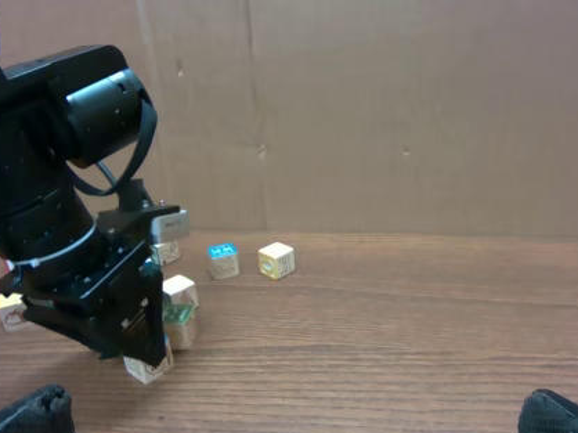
Tell me which way, left or right, the TCP should go for the cream picture cube at (220,253). left
Tell me which way, left or right, the TCP should go for the picture-face cube at (147,372). left
how far ahead along the gripper direction is the cream picture cube at (220,253)
In inches, please. 15.8
The picture-face cube at (147,372) is how far from the camera in inches? 14.5
